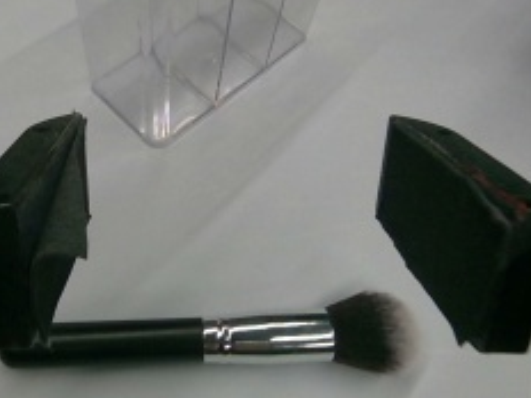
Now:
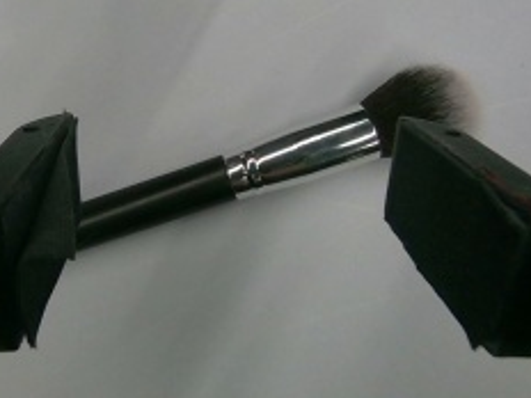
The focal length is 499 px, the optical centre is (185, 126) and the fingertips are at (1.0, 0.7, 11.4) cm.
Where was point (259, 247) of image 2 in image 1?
out of view
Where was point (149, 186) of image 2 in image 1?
[135, 324]
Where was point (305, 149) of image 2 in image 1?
[273, 331]
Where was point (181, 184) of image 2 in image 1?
[162, 330]
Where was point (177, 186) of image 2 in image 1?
[158, 330]
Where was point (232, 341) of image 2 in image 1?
out of view
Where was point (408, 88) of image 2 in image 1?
[364, 303]
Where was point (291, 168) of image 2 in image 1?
[258, 345]
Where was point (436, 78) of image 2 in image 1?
[386, 301]
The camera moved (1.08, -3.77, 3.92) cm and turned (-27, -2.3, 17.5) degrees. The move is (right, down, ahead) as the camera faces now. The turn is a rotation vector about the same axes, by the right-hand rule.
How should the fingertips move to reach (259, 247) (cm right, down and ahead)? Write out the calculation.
Match in image 1: out of view, so can't triangulate
Depth by eye ≈ 17.9 cm
Right of the camera = (x - centre x) · depth / focal length = (259 - 185) · 17.9 / 499 = 2.7 cm
Down from the camera = (y - centre y) · depth / focal length = (247 - 126) · 17.9 / 499 = 4.3 cm
From the fingertips = (right, down, depth) - fingertips = (2.7, 4.3, 17.9) - (1.0, 0.7, 11.4) = (1.7, 3.6, 6.5) cm
If I closed now, would that point be between the fingertips? no
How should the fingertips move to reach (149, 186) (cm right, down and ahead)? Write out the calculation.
Match in image 1: (135, 324)
Lens distortion: small
Without the rotation = (135, 324) rotated by (27, 2.3, -17.5) degrees = (181, 85)
Shift in y = 85 - 186 = -101 px
Pixels from centre = 85 - 126 = -41 px
Depth = (focal length · move down - pixels from centre · move ahead) / shift = (499 · (-3.77) - (-41) · 3.92) / (-101) = (-1881.23 - (-160.72)) / (-101) = -1720.51 / (-101) = 17.0 cm
Right of the camera = (x - centre x) · depth / focal length = (149 - 185) · 17.0 / 499 = -1.2 cm
Down from the camera = (y - centre y) · depth / focal length = (186 - 126) · 17.0 / 499 = 2.0 cm
From the fingertips = (right, down, depth) - fingertips = (-1.2, 2.0, 17.0) - (1.0, 0.7, 11.4) = (-2.2, 1.3, 5.6) cm
If I closed now, would that point be between the fingertips? no
